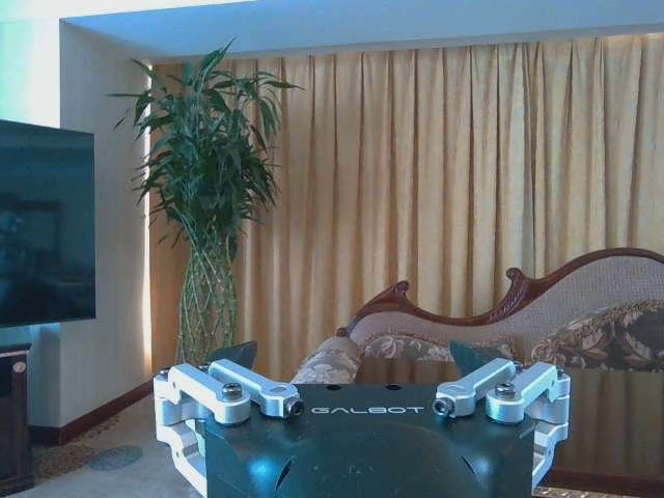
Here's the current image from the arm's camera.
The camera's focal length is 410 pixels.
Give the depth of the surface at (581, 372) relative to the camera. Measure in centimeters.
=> About 87.1 cm.
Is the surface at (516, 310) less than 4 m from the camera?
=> Yes.
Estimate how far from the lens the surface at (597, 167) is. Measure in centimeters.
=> About 246.5 cm.
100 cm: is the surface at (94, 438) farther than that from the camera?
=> Yes.
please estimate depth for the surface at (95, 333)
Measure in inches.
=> About 95.6 in.
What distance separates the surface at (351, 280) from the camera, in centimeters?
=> About 272.0 cm.
